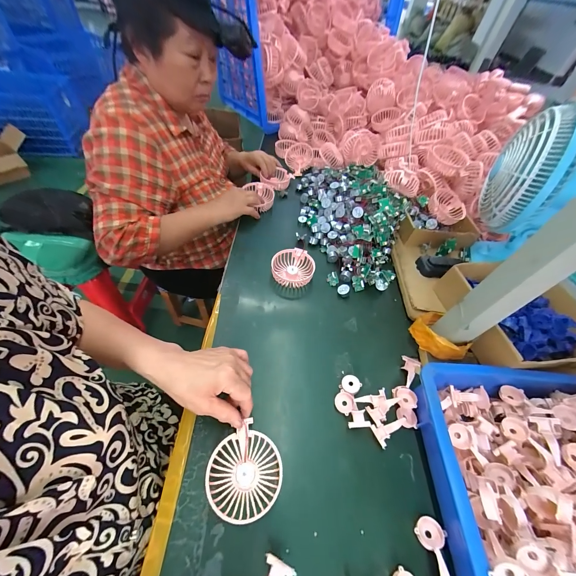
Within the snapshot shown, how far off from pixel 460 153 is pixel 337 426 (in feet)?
2.34

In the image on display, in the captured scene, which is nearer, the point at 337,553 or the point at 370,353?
the point at 337,553

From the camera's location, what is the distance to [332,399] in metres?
0.39

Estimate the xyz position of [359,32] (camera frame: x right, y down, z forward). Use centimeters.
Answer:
(24.8, -88.9, 88.8)

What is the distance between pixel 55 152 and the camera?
1.90m

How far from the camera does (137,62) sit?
0.53 meters

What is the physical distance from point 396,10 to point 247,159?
0.80m

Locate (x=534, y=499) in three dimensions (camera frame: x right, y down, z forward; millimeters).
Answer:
(270, 232, 280)

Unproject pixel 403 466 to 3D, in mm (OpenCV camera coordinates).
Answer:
(157, 242, 347)

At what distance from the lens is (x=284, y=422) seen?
0.37m

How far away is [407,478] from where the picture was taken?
33.8 centimetres

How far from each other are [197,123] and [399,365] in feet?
2.56

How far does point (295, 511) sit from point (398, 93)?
1.07 meters

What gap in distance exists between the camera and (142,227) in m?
0.53

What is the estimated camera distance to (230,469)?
0.33 meters

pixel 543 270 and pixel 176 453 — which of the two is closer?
pixel 543 270

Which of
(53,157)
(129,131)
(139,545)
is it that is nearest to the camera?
(139,545)

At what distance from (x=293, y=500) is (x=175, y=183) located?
0.63 metres

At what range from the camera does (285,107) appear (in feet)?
3.17

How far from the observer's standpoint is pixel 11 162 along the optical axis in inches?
66.13

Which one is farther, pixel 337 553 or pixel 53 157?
pixel 53 157

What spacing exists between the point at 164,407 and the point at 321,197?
1.924ft

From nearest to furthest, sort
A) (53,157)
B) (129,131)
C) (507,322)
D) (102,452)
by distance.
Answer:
(102,452) → (507,322) → (129,131) → (53,157)
